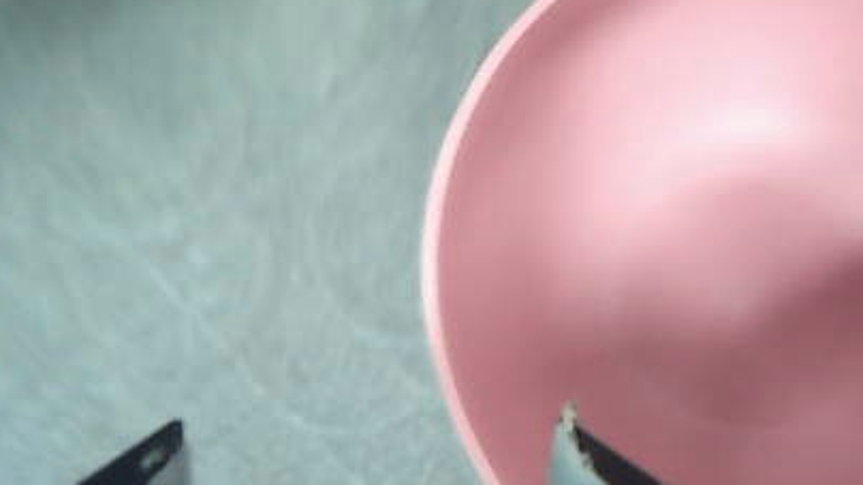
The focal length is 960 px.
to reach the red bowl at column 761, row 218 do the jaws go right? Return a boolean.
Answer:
true
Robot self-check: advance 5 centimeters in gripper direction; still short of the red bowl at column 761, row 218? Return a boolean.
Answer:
true
